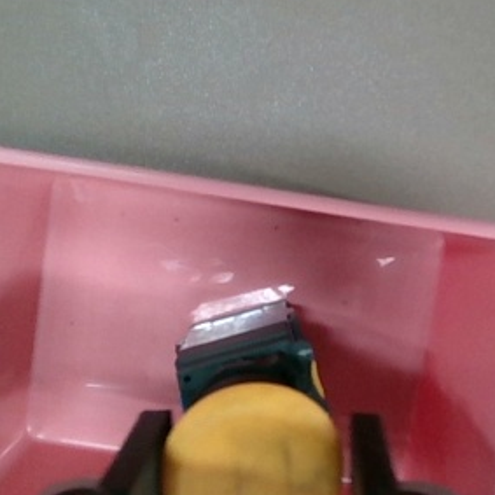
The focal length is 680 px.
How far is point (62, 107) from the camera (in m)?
0.211
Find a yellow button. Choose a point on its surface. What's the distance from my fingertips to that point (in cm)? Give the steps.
Where the fingertips would meet: at (265, 453), depth ≈ 16.4 cm
Yellow button: at (254, 453), depth ≈ 14.3 cm
Ahead = object depth - fingertip depth = 14.3 - 16.4 = -2.1 cm
Right of the fingertips ≈ -0.1 cm
Down from the fingertips ≈ -0.8 cm
Distance = √(ahead² + right² + down²) = √((-2.1)² + (-0.1)² + (-0.8)²) = 2.2 cm
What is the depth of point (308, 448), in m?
0.144
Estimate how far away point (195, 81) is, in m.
0.210
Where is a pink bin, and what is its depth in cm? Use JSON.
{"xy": [51, 275], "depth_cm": 21.4}
